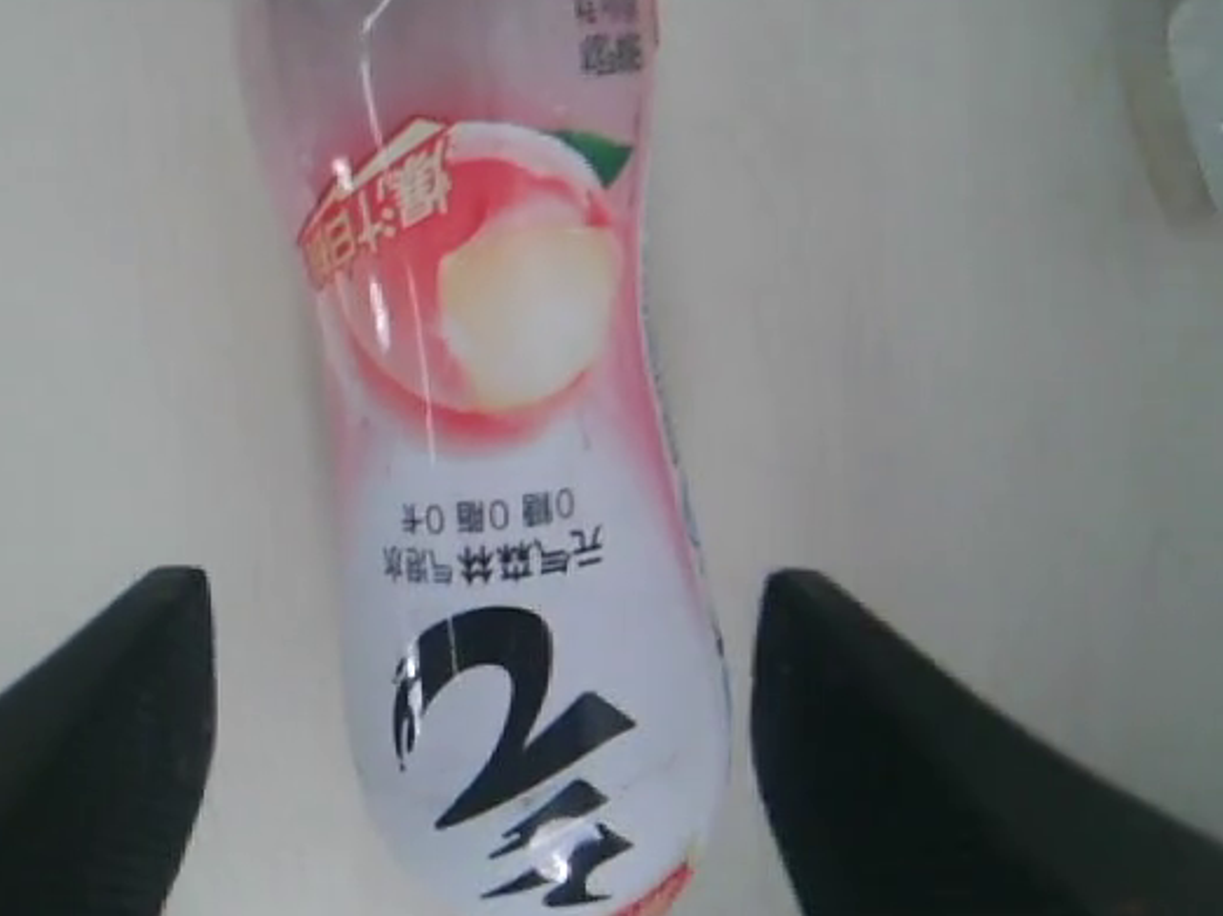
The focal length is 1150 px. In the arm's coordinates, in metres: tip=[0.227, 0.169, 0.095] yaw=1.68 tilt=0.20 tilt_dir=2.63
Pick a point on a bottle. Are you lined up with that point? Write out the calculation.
Bottle: pixel (451, 48)
Spot straight below the gripper: (430, 475)
Offset right in the picture: about 0.003 m
Offset up in the picture: about 0.062 m
Picture right, in the arm's axes = (cos(yaw), sin(yaw)) = (cos(1.68), sin(1.68)) = (-0.109, 0.994)
Picture up, in the arm's axes = (-sin(yaw), cos(yaw)) = (-0.994, -0.109)
Move = offset right * picture right + offset up * picture up = 0.003 * (-0.109, 0.994) + 0.062 * (-0.994, -0.109) = (-0.062, -0.004) m
Goal = tip + move = (0.227, 0.169) + (-0.062, -0.004) = (0.165, 0.165) m
Distance to move = sqrt((-0.062)^2 + (-0.004)^2) = 0.062 m
Lined up (within 0.02 m)? 0.062 >= 0.02, so no
